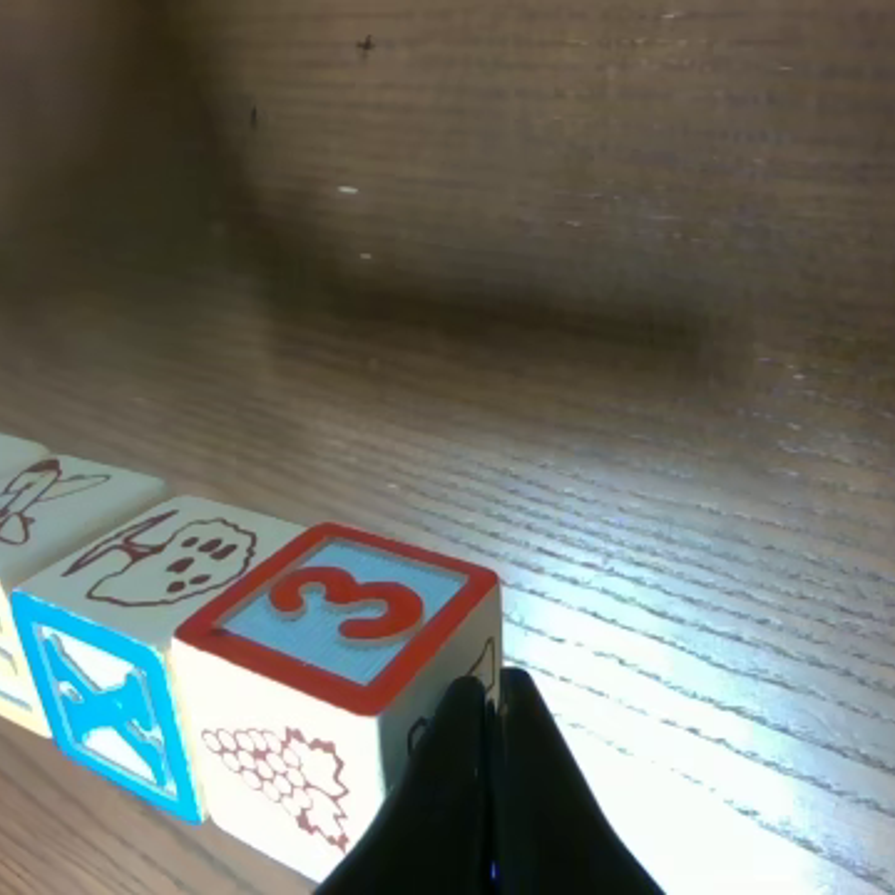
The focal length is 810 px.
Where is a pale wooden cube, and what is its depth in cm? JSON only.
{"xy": [321, 655], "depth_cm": 9.2}
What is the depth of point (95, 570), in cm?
11.2
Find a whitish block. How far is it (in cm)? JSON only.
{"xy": [103, 607], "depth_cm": 10.3}
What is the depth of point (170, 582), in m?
0.108
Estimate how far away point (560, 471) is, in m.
0.185
